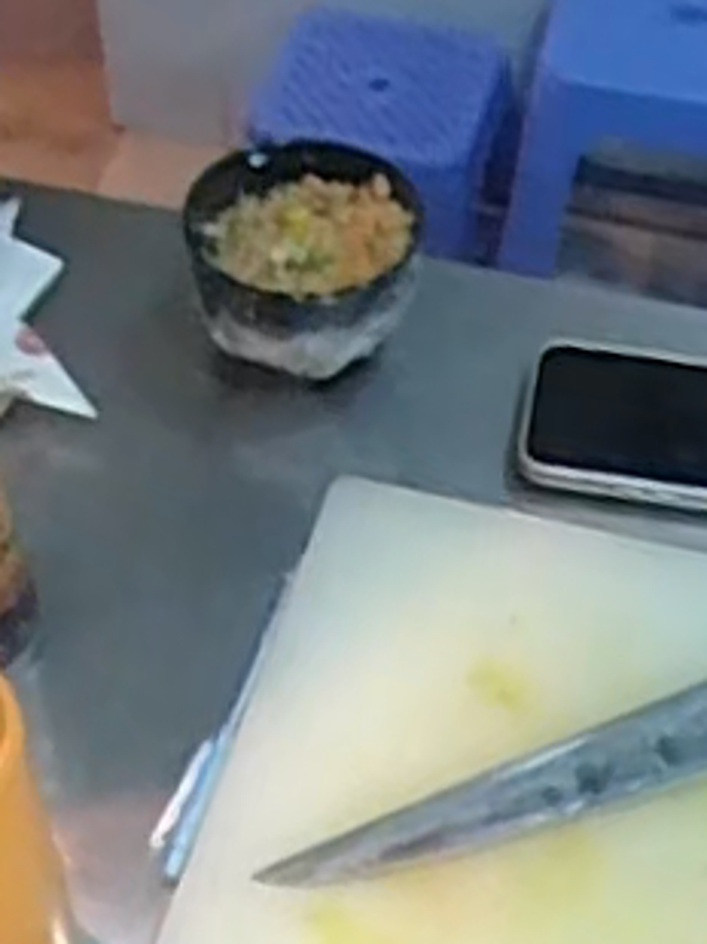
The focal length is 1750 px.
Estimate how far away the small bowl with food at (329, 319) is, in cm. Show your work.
Edges: (182, 232), (423, 232)
Physical span ≈ 10.3 cm
Span in pixels = 423 - 182 = 241 px
Depth = focal length * physical span / span in pixels = 1750 * 10.3 / 241 = 74.8 cm
